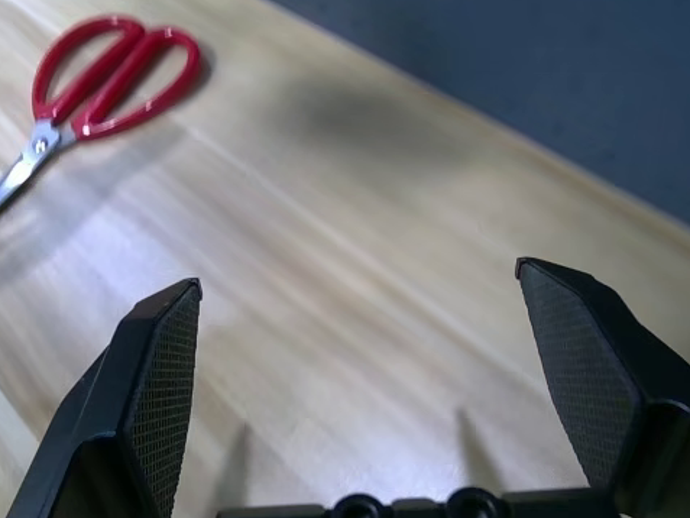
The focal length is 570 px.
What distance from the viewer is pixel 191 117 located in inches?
10.92

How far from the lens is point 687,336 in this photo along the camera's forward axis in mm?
214

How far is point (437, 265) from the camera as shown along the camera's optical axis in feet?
0.774

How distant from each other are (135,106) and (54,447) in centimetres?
23.5

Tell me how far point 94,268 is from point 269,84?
0.411 feet

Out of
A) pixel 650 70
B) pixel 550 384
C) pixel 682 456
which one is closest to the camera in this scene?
pixel 682 456

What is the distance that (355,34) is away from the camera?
281 mm

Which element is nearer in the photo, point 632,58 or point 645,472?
point 645,472

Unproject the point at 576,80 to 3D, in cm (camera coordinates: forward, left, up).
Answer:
(21.5, -8.7, 6.7)

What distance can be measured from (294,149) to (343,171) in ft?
0.087

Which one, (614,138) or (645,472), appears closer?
(645,472)

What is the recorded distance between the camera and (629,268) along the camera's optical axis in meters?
0.228

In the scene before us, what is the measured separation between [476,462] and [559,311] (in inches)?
3.98

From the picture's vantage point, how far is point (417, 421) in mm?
201

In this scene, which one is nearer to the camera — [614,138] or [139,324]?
[139,324]

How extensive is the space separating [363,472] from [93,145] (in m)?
0.196

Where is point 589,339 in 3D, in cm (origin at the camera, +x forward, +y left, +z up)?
(9.7, -4.1, -1.4)

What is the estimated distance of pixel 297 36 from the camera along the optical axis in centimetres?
30.2

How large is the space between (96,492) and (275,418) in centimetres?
12.6

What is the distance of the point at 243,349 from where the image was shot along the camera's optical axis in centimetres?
21.7

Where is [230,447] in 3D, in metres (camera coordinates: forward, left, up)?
(0.197, 0.040, -0.065)

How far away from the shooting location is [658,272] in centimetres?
22.7

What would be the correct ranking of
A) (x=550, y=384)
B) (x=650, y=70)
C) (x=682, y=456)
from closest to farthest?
(x=682, y=456) < (x=550, y=384) < (x=650, y=70)
